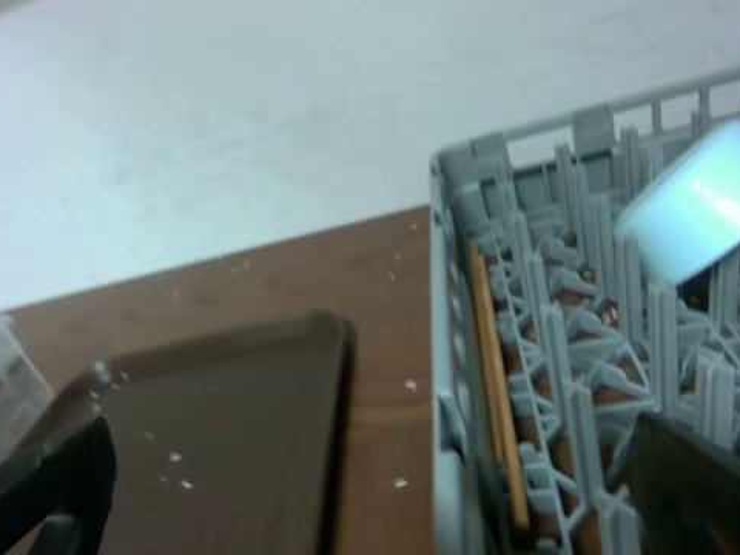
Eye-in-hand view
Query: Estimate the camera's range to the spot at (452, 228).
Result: It's about 41.3 cm away.
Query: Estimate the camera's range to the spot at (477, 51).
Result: It's about 52.4 cm away.
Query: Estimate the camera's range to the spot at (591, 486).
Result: It's about 23.4 cm away.
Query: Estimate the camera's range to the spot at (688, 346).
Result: It's about 29.6 cm away.
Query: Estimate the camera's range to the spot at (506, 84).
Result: It's about 53.7 cm away.
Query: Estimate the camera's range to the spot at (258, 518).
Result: It's about 30.7 cm away.
